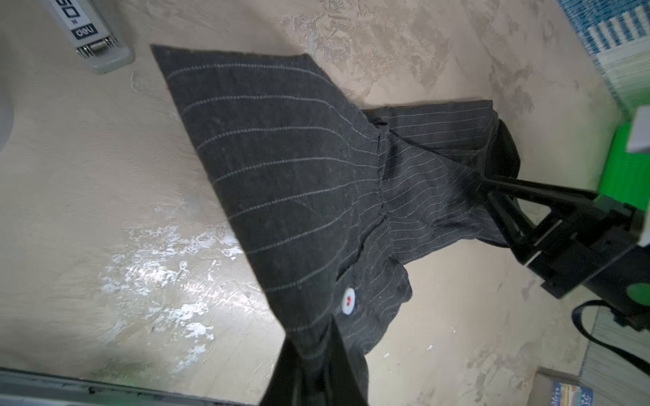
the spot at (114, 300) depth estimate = 0.192 m
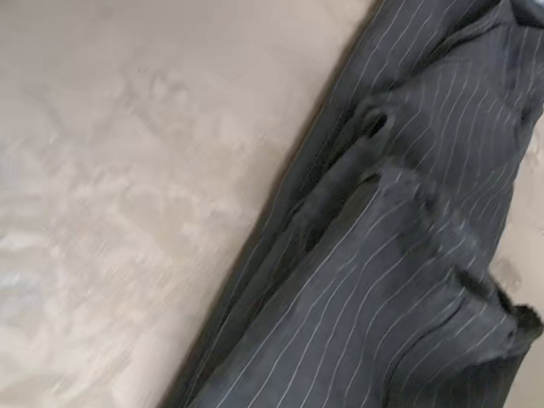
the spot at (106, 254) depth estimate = 0.255 m
